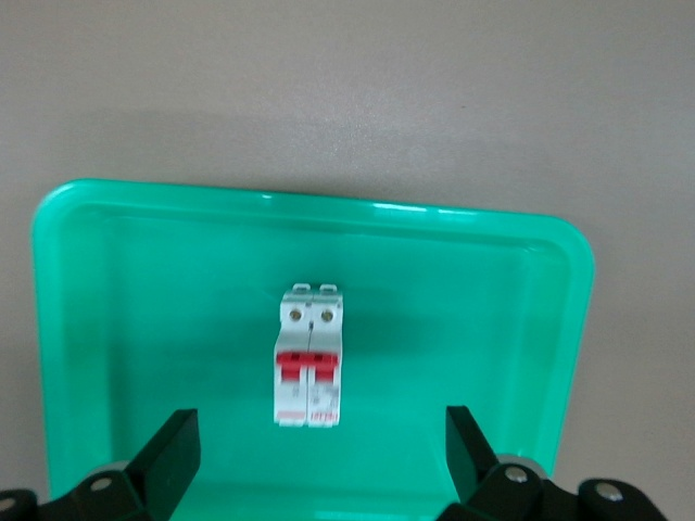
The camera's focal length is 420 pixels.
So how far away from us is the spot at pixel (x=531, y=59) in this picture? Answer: 9.8 inches
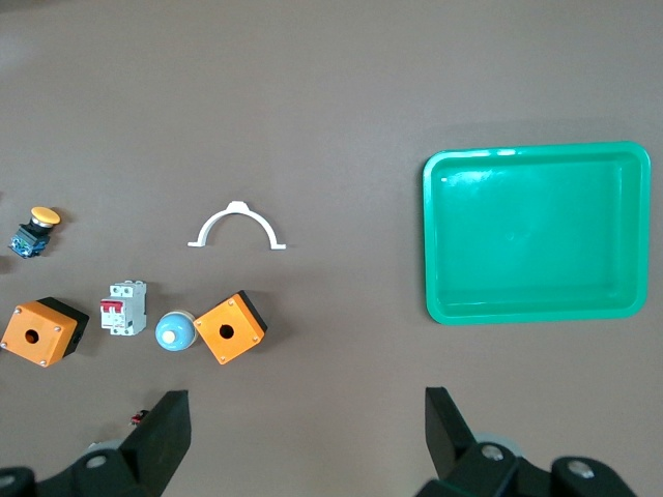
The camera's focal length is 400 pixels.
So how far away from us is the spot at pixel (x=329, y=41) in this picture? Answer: 23.6 inches
